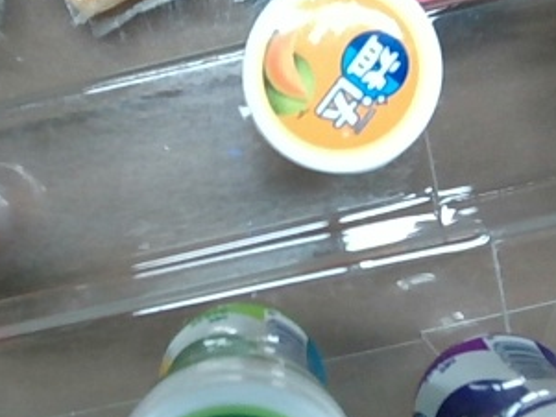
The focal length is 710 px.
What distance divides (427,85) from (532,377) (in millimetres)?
82

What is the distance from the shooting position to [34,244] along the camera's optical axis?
1.197 feet

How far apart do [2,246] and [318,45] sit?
240 millimetres

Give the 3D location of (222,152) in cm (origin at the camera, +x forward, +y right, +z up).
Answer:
(36.4, -2.9, 2.8)

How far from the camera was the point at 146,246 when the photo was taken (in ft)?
1.203

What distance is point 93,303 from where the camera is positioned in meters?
0.365

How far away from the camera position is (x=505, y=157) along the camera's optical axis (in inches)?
14.55

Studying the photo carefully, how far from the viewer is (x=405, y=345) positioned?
376 millimetres

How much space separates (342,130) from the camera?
0.644 feet

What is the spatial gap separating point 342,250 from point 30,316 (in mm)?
168

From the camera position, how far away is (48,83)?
0.359 meters

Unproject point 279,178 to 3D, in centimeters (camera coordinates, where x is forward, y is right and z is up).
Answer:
(36.6, 0.0, 1.5)

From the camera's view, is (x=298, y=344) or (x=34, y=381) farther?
(x=34, y=381)

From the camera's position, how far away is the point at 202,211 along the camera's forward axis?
1.202ft

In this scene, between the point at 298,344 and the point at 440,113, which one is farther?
the point at 440,113

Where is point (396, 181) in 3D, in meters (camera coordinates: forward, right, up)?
(0.368, 0.060, 0.013)

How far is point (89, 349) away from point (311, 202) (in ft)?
0.455

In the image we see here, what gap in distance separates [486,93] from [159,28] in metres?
0.167

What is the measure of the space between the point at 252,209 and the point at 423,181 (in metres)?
0.089

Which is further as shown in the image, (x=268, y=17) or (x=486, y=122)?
(x=486, y=122)

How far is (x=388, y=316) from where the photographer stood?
374 mm
